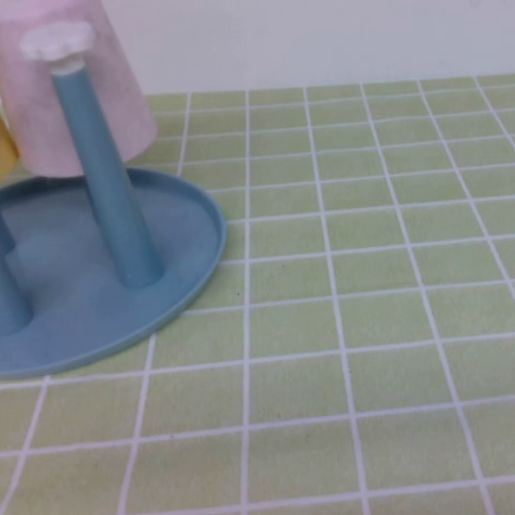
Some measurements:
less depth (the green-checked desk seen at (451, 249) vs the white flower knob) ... The white flower knob
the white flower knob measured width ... 0.028 meters
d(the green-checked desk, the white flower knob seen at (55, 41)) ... 0.243 meters
